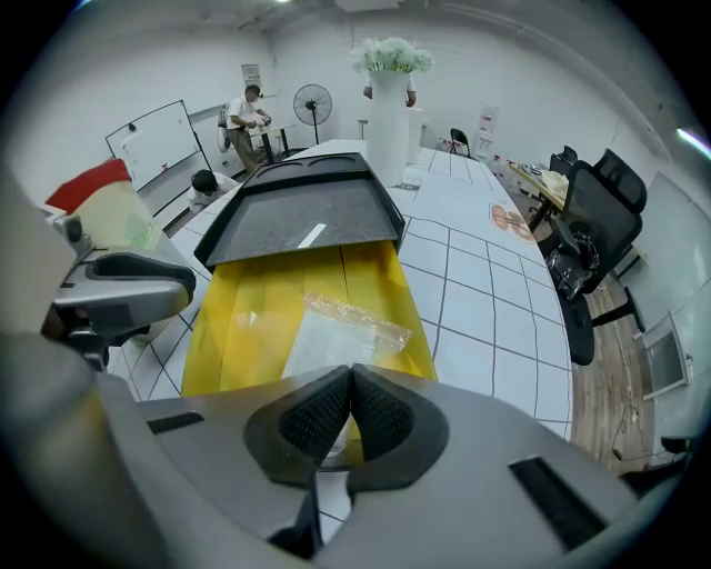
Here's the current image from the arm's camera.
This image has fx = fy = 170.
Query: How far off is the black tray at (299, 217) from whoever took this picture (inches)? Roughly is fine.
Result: 7 in
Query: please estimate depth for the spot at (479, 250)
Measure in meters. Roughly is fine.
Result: 0.23 m
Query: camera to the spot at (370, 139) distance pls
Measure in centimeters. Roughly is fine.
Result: 29 cm
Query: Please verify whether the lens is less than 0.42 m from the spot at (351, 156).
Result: yes
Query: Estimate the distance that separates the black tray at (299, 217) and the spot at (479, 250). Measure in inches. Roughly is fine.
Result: 11 in
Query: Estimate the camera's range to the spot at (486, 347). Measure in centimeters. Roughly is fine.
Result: 15 cm
